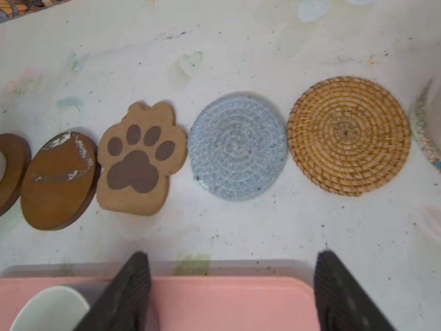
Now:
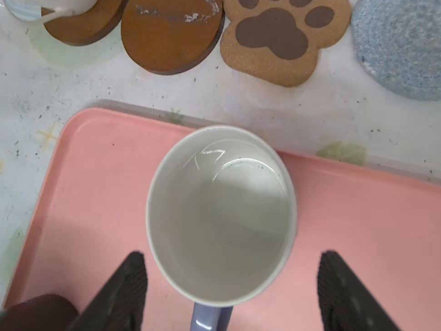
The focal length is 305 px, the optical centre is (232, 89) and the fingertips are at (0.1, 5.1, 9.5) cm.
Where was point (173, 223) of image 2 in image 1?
out of view
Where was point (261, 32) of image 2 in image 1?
[125, 174]
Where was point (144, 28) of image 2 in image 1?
[38, 194]
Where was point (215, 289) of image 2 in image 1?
out of view
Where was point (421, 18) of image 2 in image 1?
[233, 134]
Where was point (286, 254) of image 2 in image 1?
out of view
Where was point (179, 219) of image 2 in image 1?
out of view
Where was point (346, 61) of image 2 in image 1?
[189, 181]
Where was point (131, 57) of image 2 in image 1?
[28, 222]
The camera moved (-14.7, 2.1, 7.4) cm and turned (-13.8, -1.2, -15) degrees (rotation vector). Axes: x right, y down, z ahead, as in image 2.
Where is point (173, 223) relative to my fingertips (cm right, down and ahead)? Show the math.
In image 1: out of view, so can't triangulate
Depth by eye ≈ 19.2 cm
Right of the camera ≈ -3.7 cm
Down from the camera ≈ 7.8 cm
From the fingertips = (right, down, depth) - fingertips = (-3.7, 7.8, 19.2) - (0.1, 5.1, 9.5) = (-3.8, 2.7, 9.7) cm
If I closed now, would that point be between the fingertips? no
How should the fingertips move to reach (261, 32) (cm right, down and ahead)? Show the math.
In image 1: (125, 174)
Lens distortion: small
Without the rotation = (125, 174) rotated by (13.8, 1.2, 15) degrees = (126, 71)
Parallax in x = 126 - 261 = -135 px
Pixels from centre = 126 - 232 = -106 px
Depth = (focal length × move right - pixels from centre × move ahead) / parallax = (305 × (-14.7) - (-106) × 7.4) / (-135) = (-4483.5 - (-784.4)) / (-135) = -3699.1 / (-135) = 27.4 cm
Right of the camera ≈ 2.7 cm
Down from the camera ≈ -4.8 cm
From the fingertips = (right, down, depth) - fingertips = (2.7, -4.8, 27.4) - (0.1, 5.1, 9.5) = (2.6, -9.9, 17.9) cm
If I closed now, would that point be between the fingertips? no
